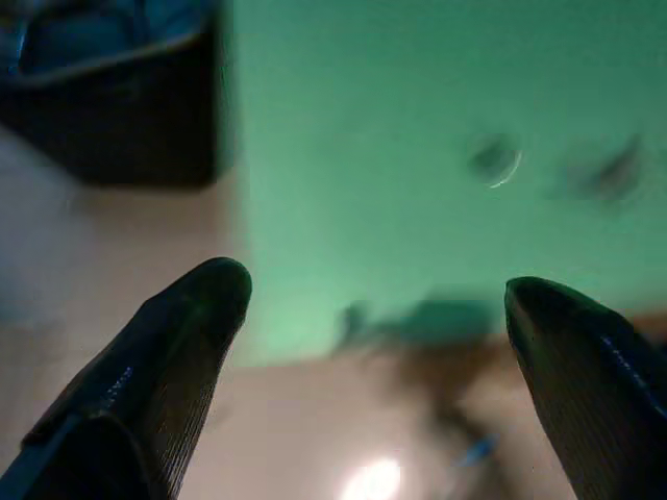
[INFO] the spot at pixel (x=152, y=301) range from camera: 0.08 metres
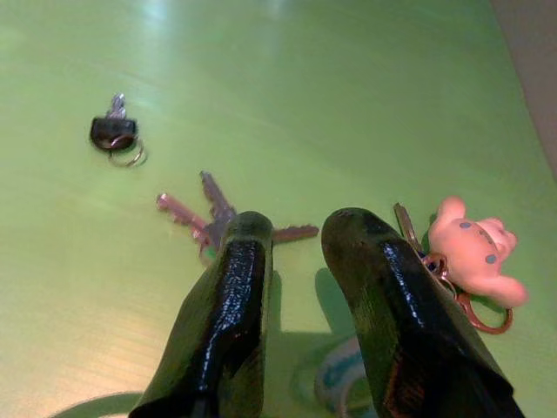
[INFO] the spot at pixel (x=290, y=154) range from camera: 0.18 metres
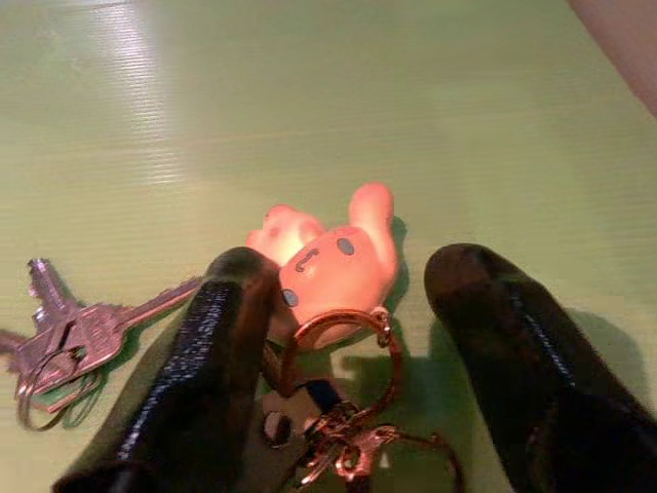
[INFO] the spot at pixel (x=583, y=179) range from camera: 0.14 metres
